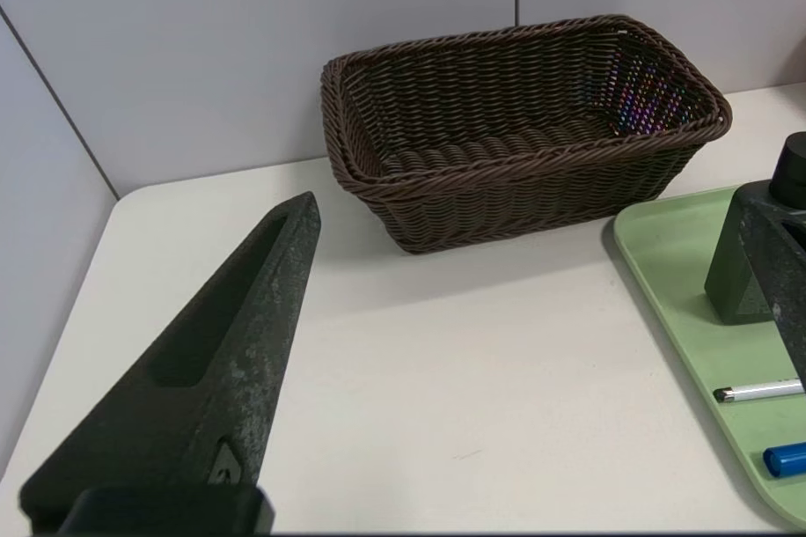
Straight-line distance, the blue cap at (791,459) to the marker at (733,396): 4.8 cm.
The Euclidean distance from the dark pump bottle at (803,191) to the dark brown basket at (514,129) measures 30.0 cm.
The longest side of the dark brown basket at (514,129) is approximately 29.3 cm.
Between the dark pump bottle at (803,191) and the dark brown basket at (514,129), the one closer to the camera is the dark pump bottle.
